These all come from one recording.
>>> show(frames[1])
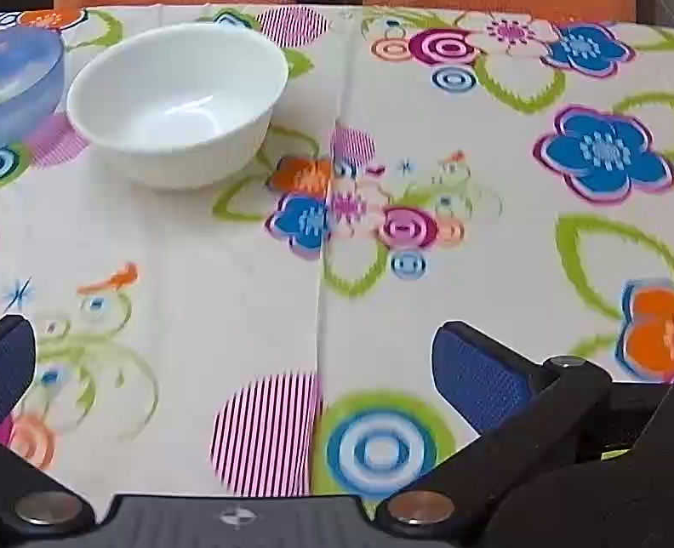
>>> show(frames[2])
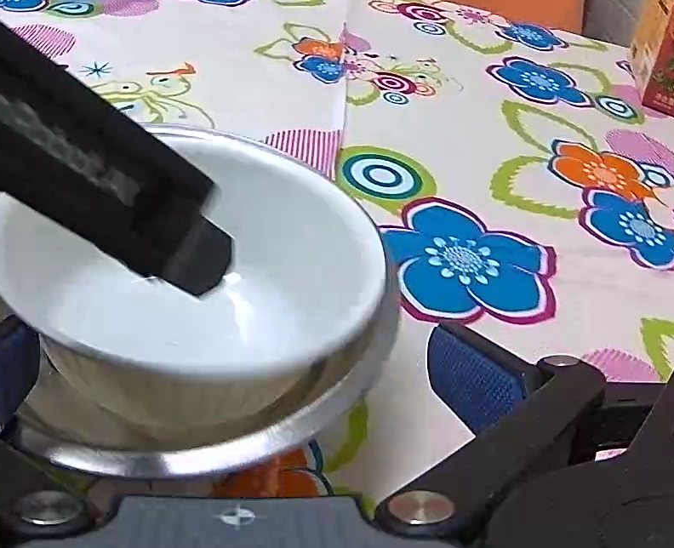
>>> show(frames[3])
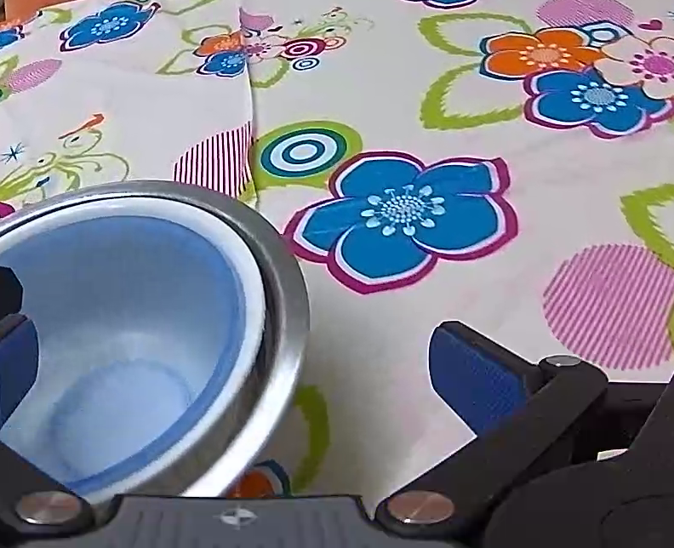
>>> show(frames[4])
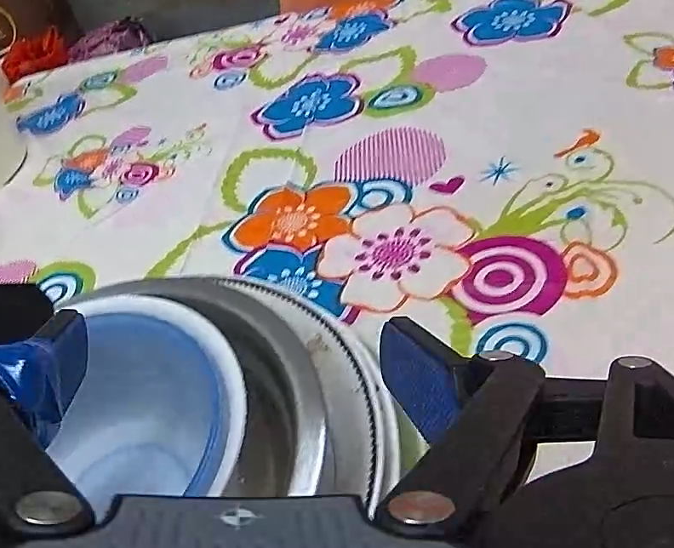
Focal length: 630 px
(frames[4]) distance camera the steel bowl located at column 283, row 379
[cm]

~17.7 centimetres.

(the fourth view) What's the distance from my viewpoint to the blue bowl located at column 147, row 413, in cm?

~21.3 centimetres.

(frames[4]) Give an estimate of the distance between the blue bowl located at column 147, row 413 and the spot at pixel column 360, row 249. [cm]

~13.3 centimetres.

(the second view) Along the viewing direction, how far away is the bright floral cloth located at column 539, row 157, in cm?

~36.7 centimetres.

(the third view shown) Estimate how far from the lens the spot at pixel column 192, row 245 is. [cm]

~17.3 centimetres.

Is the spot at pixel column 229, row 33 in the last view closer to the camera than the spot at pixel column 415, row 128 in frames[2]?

No.

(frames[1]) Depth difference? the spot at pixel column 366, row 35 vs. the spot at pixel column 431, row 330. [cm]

~15.1 centimetres.

